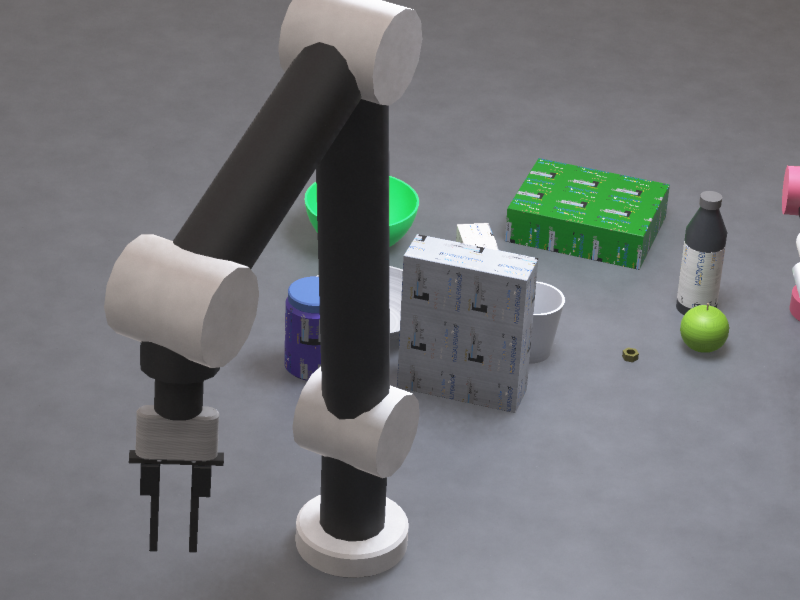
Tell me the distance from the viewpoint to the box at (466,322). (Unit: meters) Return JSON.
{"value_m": 2.87}
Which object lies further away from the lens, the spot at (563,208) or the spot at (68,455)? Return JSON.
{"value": "spot at (563,208)"}
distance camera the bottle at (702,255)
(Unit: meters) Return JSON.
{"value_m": 3.08}
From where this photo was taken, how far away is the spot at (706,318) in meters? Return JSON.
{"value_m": 3.03}
